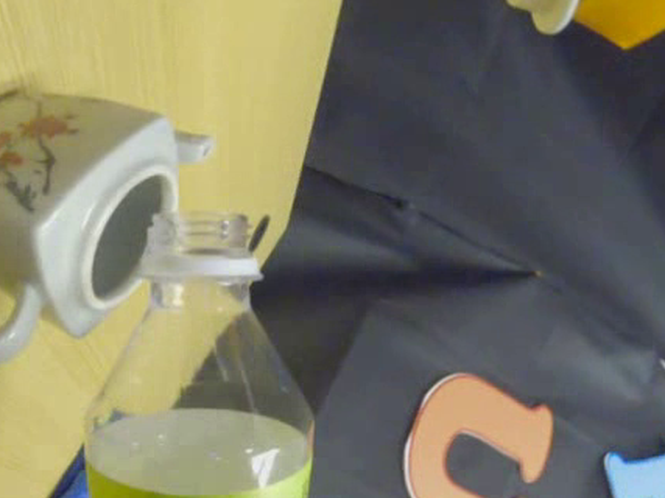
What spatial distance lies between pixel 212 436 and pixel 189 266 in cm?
4.3

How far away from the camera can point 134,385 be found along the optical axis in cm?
9.9

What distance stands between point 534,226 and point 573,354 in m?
0.359

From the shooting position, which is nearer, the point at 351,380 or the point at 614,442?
the point at 351,380

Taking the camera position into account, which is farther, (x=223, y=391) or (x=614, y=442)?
(x=614, y=442)

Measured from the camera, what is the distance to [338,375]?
0.720m

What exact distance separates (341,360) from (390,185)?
390 mm

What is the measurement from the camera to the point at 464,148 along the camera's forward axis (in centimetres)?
85.5

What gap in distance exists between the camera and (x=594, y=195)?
0.853 meters

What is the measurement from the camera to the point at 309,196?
0.957 metres

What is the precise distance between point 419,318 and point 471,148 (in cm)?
35.1

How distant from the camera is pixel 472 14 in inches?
37.22

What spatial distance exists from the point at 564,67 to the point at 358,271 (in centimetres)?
68.9

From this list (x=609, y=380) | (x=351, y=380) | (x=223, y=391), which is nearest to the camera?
(x=223, y=391)

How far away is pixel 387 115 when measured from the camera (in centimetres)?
85.7

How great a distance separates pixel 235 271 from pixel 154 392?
0.119 ft

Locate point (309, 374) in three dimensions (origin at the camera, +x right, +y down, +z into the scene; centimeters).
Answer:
(-3.0, 20.6, 70.3)

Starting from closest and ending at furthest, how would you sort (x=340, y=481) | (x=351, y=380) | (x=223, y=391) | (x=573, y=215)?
(x=223, y=391) < (x=340, y=481) < (x=351, y=380) < (x=573, y=215)

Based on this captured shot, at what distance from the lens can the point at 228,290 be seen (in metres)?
0.114

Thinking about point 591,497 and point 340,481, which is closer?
point 340,481

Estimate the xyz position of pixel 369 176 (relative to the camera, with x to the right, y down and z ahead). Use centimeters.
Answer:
(7.4, -15.5, 93.4)

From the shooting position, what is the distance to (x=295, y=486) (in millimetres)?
101

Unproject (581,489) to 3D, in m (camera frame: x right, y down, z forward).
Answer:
(0.518, 0.480, 0.772)
